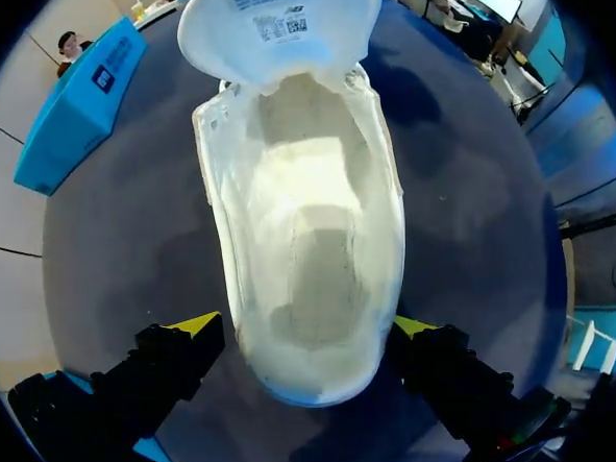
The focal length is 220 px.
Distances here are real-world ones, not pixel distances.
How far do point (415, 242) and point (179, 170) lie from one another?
243 millimetres

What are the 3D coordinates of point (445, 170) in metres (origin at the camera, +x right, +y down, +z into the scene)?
(0.137, -0.060, 0.183)

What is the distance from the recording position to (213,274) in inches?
7.03

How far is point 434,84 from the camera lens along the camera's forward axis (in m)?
0.206

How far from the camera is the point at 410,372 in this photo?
6.1 centimetres

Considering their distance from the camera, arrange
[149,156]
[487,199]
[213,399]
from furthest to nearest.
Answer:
[149,156], [487,199], [213,399]

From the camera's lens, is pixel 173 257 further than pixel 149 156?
No

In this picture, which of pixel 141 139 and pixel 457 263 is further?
pixel 141 139

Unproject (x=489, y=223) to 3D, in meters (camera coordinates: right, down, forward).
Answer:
(0.187, -0.008, 0.170)

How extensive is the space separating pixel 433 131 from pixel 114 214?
1.285 ft

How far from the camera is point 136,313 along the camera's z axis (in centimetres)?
17.5

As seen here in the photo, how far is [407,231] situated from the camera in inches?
6.91

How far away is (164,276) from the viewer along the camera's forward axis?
0.181 metres

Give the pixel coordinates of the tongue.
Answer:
(278, 25)

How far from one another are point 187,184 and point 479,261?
0.302m

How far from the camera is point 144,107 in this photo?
235 mm

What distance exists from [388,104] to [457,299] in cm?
20.9

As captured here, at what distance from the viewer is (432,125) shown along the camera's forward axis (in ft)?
0.635
